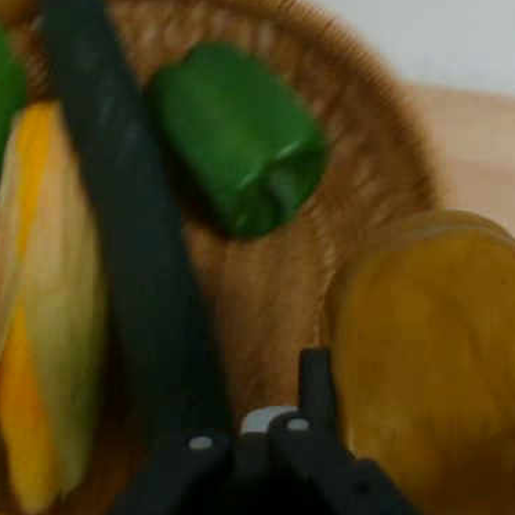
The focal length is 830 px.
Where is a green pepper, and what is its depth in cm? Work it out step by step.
Position in the image: (243, 133)
Opposite edges: (193, 49), (293, 214)
Apparent size = √((293 − 193)² + (214 − 49)²) = 193 px
True size ≈ 9.1 cm
Depth = focal length × true size / apparent size = 830 × 9.1 / 193 = 39.1 cm
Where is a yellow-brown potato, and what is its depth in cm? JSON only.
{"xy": [434, 316], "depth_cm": 17.2}
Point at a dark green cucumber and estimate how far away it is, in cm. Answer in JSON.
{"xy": [95, 61], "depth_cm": 34.9}
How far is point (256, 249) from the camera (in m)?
0.429
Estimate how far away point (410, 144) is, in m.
0.388
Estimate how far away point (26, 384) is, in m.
0.342
